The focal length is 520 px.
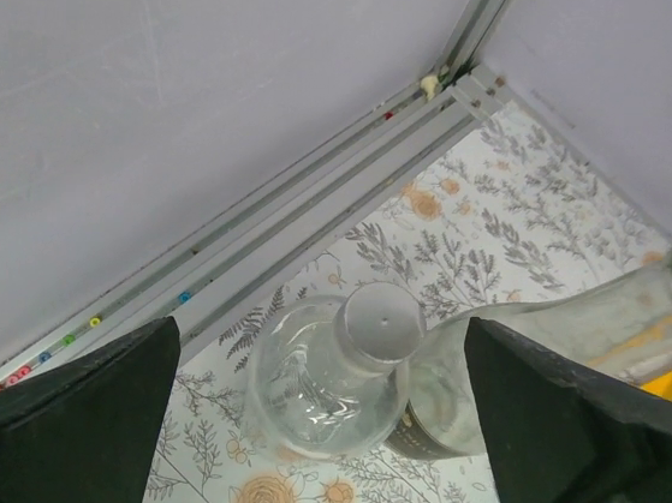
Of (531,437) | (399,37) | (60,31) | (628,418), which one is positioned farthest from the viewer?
(399,37)

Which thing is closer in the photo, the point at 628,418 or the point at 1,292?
the point at 628,418

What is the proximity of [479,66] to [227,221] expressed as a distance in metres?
0.359

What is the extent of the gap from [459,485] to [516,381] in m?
0.334

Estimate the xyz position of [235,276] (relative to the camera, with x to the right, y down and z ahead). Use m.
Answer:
(-0.089, 0.022, 0.452)

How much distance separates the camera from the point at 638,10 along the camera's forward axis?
46.9cm

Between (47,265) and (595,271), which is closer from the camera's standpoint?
(47,265)

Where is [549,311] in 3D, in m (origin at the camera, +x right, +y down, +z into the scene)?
(0.094, 0.027, 0.228)

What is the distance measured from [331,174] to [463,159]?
0.139 metres

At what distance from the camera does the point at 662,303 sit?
0.170 metres

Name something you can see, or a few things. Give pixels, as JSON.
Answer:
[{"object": "squat clear flask", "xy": [334, 363]}]

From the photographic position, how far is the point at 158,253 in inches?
18.35

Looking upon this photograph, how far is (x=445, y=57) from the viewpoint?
2.033 ft

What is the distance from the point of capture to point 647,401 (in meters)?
0.087

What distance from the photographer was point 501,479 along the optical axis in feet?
0.395

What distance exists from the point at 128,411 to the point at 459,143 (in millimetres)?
494

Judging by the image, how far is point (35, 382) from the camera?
0.300ft

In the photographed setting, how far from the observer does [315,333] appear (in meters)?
0.242
